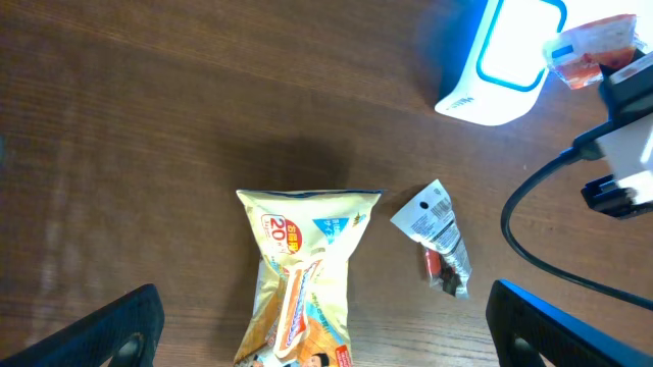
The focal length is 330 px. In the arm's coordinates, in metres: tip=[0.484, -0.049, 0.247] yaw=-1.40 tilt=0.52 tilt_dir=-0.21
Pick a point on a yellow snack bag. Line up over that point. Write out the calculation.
Yellow snack bag: pixel (309, 223)
Spot straight below the gripper: (280, 229)
Error right in the picture ≈ 0.025 m
Error up in the picture ≈ 0.005 m
Picture right, in the arm's axes = (cos(yaw), sin(yaw)) = (cos(-1.40), sin(-1.40)) = (0.170, -0.985)
Picture up, in the arm's axes = (-sin(yaw), cos(yaw)) = (0.985, 0.170)
Move = error right × picture right + error up × picture up = 0.025 × (0.170, -0.985) + 0.005 × (0.985, 0.170) = (0.009, -0.024) m
Goal = tip + move = (0.484, -0.049) + (0.009, -0.024) = (0.493, -0.073) m
Distance to move = √(0.009² + (-0.024)²) = 0.026 m
Lined up before moving (within 0.02 m)? 0.026 ≥ 0.02, so no
